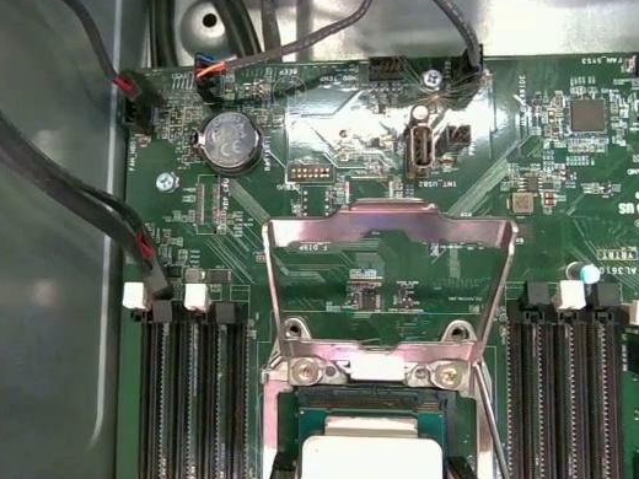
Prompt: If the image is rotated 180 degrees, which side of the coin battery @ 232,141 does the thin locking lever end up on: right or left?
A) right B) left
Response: B

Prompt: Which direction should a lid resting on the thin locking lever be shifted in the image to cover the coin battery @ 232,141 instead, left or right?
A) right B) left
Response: B

